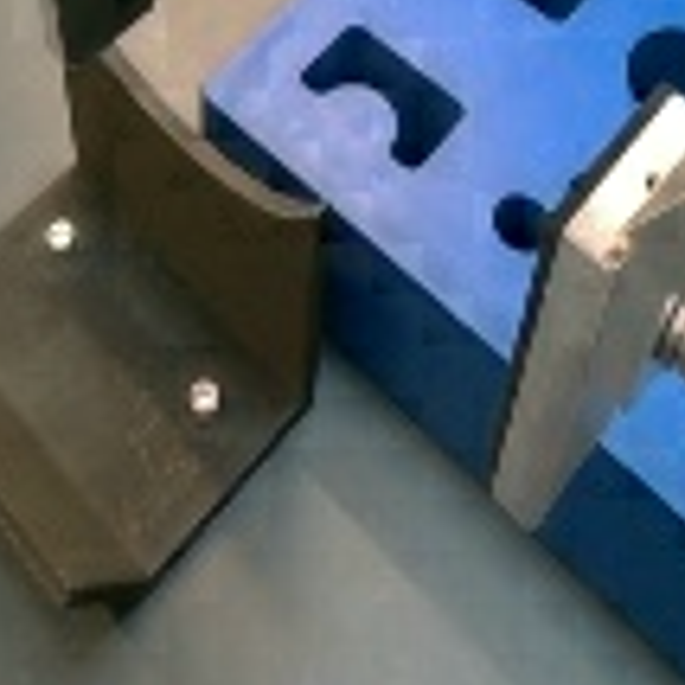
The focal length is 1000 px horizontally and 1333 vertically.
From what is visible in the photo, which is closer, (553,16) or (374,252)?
(374,252)

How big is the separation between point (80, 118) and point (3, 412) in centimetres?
9.0

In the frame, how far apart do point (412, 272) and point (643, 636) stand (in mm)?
110

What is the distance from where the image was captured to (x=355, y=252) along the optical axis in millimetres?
323

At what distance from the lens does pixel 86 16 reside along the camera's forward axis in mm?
166

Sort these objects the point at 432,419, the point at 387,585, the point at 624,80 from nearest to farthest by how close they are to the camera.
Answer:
the point at 387,585
the point at 432,419
the point at 624,80

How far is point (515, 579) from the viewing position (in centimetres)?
32.0

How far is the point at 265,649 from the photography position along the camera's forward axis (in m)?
0.301

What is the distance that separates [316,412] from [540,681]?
0.321ft

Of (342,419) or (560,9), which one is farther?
(560,9)

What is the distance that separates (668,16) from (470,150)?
0.094 m

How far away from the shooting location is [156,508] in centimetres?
31.3

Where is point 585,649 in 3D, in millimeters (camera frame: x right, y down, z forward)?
(74, 71, 311)

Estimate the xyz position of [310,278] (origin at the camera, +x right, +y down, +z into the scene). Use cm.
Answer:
(-1.0, -1.4, 29.9)

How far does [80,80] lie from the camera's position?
0.346 m

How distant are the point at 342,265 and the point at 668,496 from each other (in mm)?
114

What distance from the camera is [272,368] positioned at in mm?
337

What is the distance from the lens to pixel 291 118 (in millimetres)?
336

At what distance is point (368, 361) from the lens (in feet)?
1.139

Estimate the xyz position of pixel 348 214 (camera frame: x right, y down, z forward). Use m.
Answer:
(0.001, -0.030, 0.318)

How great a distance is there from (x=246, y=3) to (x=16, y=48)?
3.93 inches

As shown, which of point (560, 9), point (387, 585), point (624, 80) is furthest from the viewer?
point (560, 9)
